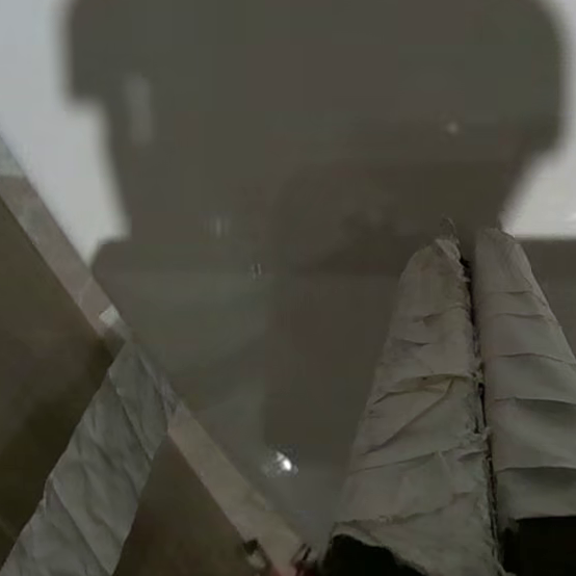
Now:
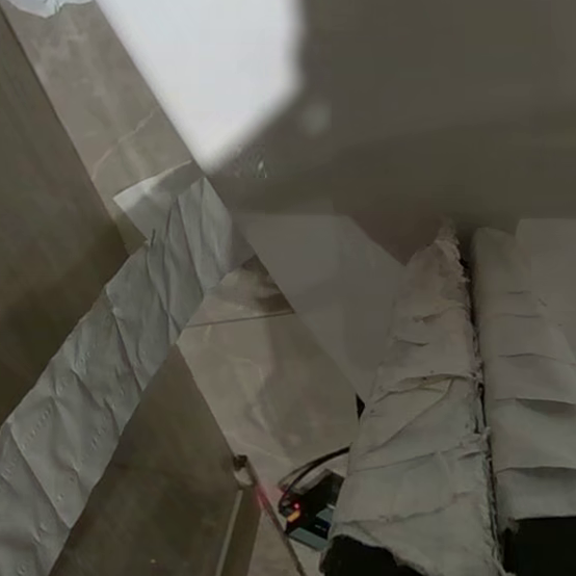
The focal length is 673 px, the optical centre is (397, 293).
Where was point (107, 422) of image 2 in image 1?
[127, 485]
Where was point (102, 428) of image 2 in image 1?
[123, 490]
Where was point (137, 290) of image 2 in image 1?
[133, 373]
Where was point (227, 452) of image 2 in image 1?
[237, 539]
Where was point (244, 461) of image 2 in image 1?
[255, 544]
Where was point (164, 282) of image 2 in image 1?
[157, 367]
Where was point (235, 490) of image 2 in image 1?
[252, 574]
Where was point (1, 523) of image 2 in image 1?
[57, 562]
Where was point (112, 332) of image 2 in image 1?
[119, 408]
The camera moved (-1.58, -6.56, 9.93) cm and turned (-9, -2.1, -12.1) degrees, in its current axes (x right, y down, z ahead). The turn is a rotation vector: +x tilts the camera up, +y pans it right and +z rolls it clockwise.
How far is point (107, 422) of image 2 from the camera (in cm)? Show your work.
Same point in image 1: (127, 485)
Lens distortion: small
With the camera's turn undone = (127, 485) rotated by (9, 2.1, 12.1) degrees = (140, 318)
Shift in y = 318 - 422 = -104 px
Pixels from centre = 318 - 293 = 25 px
Depth = (focal length * move down - pixels from centre * move ahead) / shift = (673 * (-6.56) - 25 * 9.93) / (-104) = (-4414.88 - 248.25) / (-104) = -4663.13 / (-104) = 44.8 cm
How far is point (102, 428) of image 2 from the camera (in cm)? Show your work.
Same point in image 1: (123, 490)
Lens distortion: small
With the camera's turn undone = (123, 490) rotated by (9, 2.1, 12.1) degrees = (135, 322)
Shift in y = 322 - 428 = -106 px
Pixels from centre = 322 - 293 = 29 px
Depth = (focal length * move down - pixels from centre * move ahead) / shift = (673 * (-6.56) - 29 * 9.93) / (-106) = (-4414.88 - 287.97) / (-106) = -4702.85 / (-106) = 44.4 cm
